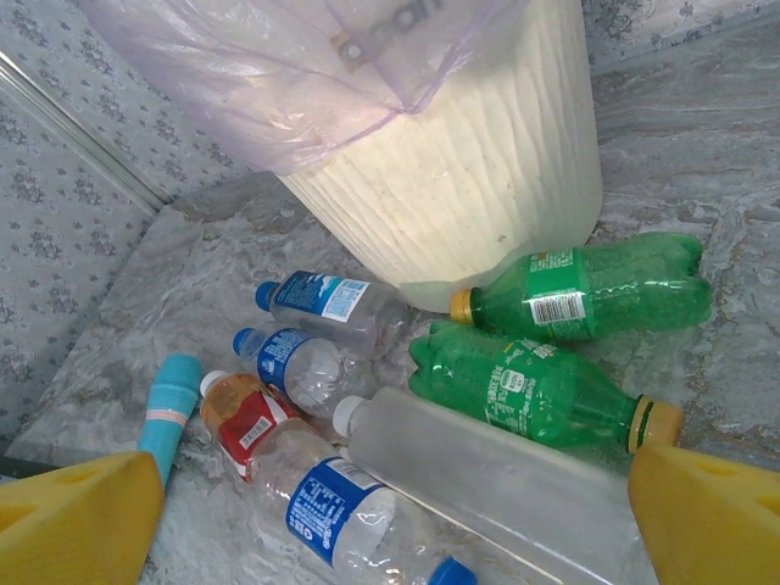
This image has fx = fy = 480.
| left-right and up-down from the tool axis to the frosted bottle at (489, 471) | 2.0 in right, 4.8 in down |
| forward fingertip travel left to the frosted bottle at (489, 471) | 4.7 in |
